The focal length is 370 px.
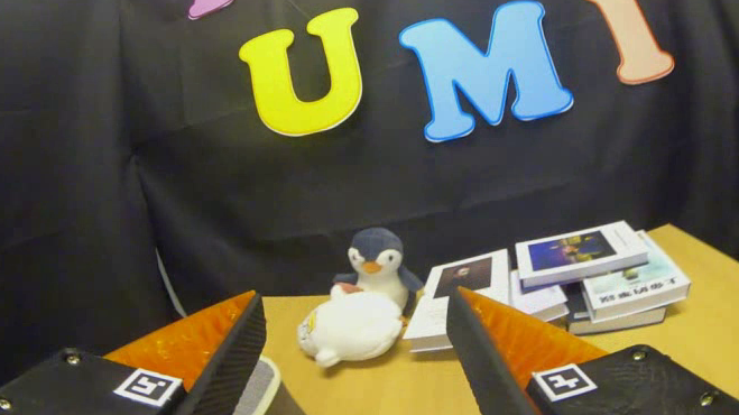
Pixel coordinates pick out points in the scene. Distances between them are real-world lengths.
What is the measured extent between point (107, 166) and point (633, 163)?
57.66 inches

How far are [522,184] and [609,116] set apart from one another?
0.947 ft

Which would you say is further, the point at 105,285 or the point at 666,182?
the point at 105,285

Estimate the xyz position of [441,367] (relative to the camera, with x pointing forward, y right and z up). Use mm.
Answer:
(537, 115, -300)

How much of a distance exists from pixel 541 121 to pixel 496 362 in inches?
31.30

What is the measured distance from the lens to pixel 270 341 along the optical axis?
2.345 ft

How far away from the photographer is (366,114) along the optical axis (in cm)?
84.5

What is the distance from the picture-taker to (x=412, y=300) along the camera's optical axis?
2.381 feet

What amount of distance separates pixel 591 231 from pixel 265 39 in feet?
3.106

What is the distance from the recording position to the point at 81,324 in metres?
0.757

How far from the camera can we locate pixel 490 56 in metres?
0.740

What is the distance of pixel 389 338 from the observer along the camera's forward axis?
0.574 metres

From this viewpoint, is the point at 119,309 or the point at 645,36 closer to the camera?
the point at 645,36

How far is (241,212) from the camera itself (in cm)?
99.7

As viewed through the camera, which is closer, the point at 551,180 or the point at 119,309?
the point at 551,180

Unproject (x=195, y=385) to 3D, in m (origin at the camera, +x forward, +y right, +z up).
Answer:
(0.082, -0.046, -0.059)

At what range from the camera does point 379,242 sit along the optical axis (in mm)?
678
